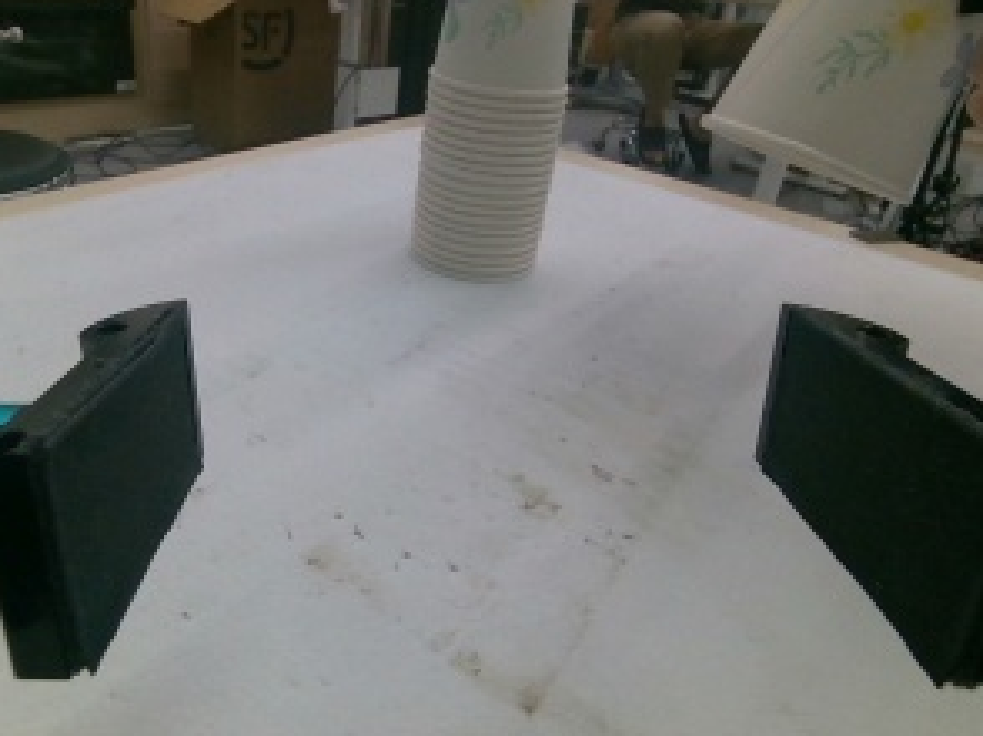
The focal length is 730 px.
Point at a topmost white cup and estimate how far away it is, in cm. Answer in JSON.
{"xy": [506, 38], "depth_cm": 33.7}
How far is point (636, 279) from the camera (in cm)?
42.3
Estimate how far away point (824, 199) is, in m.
3.006
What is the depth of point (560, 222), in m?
0.500
